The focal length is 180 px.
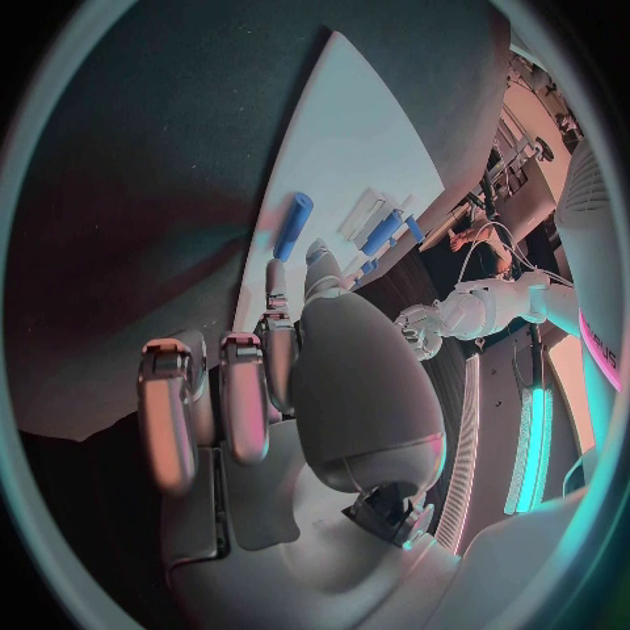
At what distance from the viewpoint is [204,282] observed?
0.128m

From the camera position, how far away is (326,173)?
0.360ft

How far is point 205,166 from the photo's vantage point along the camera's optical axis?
64 millimetres

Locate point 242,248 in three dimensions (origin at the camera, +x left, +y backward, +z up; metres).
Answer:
(0.053, -0.129, 0.042)

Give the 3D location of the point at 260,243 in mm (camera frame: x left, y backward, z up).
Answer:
(39, -132, 45)

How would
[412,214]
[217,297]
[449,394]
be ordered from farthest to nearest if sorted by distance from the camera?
1. [449,394]
2. [412,214]
3. [217,297]

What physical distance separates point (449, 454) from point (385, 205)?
2.361 meters

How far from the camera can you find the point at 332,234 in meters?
0.188

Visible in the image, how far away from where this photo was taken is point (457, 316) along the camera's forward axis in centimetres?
31.2

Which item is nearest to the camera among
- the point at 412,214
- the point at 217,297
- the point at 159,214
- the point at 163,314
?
the point at 159,214

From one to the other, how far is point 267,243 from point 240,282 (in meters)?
0.048

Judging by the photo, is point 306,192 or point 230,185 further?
point 306,192

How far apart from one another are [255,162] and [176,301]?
0.106 meters

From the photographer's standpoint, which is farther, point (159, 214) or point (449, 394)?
point (449, 394)

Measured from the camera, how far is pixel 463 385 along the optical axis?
2.148 meters

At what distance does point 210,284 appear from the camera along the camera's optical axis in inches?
5.35

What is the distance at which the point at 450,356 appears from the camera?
6.708 ft

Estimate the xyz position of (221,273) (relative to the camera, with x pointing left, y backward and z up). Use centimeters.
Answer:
(7.4, -13.5, 2.7)

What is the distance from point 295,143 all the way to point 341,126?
0.101ft

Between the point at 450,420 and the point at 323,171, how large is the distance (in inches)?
97.83

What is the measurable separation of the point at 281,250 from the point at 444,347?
2.606m

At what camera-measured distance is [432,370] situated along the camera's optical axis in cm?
157.2
